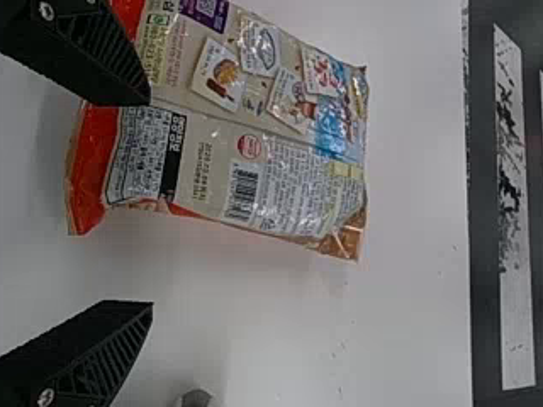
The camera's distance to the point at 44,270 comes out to 0.20 m.
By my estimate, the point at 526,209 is 2.31 m from the camera.
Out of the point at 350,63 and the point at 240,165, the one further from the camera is the point at 350,63.
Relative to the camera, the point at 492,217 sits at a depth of 2.03 m.
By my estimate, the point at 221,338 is 0.26 m from the camera.
